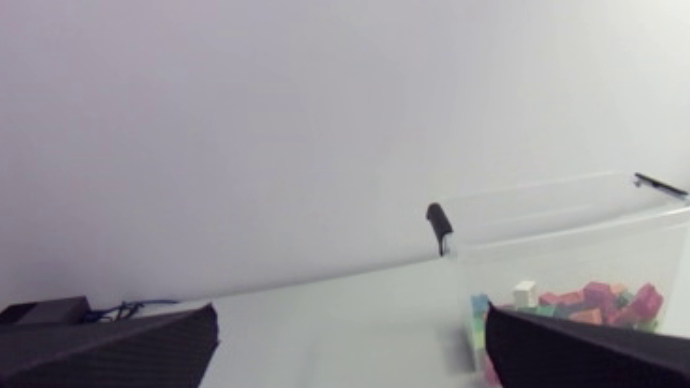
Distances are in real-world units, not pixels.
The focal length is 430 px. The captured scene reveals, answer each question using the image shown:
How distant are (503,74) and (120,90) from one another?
70.5cm

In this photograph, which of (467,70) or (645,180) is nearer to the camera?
(645,180)

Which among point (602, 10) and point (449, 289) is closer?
point (449, 289)

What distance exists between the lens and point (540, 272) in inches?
13.44

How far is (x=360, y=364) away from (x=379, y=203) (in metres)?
0.335

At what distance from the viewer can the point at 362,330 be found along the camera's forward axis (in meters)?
0.577

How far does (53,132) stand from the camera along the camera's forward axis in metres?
0.692

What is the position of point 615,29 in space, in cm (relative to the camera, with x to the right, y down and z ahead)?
(56.8, -35.4, 71.6)

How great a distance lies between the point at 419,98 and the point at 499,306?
45.8cm

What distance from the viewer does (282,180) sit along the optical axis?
747 millimetres

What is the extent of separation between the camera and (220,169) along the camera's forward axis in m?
0.734

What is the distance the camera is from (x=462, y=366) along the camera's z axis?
453mm

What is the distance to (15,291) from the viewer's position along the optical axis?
0.751 metres

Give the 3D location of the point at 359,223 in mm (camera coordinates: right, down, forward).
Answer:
(26, 54, 772)

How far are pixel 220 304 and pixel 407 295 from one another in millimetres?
343

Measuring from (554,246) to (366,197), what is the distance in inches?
17.86

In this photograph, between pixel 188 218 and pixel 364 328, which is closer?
pixel 364 328

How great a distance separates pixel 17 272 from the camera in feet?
2.439

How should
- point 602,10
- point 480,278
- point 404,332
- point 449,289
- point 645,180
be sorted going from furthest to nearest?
1. point 602,10
2. point 449,289
3. point 404,332
4. point 645,180
5. point 480,278

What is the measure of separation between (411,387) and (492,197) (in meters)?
0.241

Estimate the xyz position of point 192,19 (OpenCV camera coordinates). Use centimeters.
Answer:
(-26.9, -30.9, 67.2)

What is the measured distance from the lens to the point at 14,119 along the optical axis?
678mm

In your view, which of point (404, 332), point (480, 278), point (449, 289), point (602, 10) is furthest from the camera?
point (602, 10)
